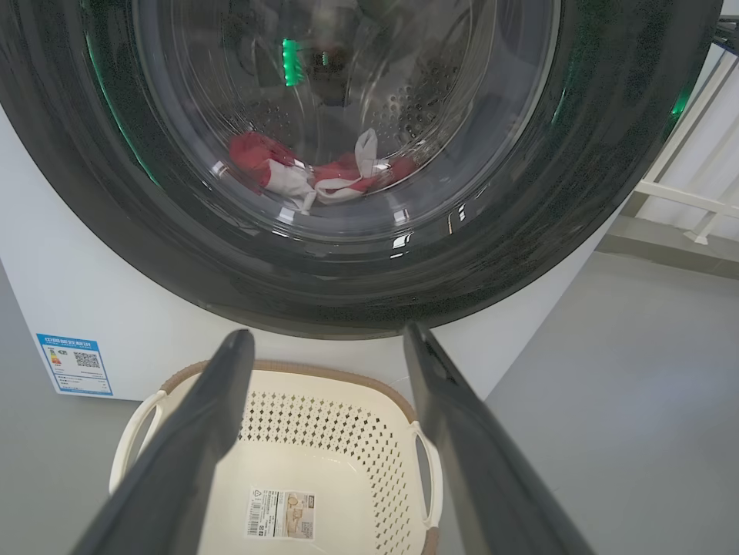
Checking: how far is the surface at (496, 239) from my camera right now? Use a full sentence. In camera coordinates, the surface at (496, 239) has a depth of 31.4 cm.
farther from camera: the surface at (369, 229) or the surface at (505, 354)? Use a full sentence. Of the surface at (369, 229) and the surface at (505, 354), the one with the larger depth is the surface at (505, 354).
What's the depth to the surface at (9, 92)? Use a full sentence. From the lens, the surface at (9, 92) is about 20.3 cm away.
Tell me if the surface at (188, 277) is farther away than the surface at (78, 366). Return a boolean. false
How far from the surface at (505, 354) is the surface at (9, 92)? Use a full sentence. The direct distance between the surface at (9, 92) and the surface at (505, 354) works out to 51.2 cm.
Roughly how far is the surface at (369, 229) from the surface at (66, 122) in the actual scene? Use a full sentence. The distance of the surface at (369, 229) from the surface at (66, 122) is about 24.1 cm.
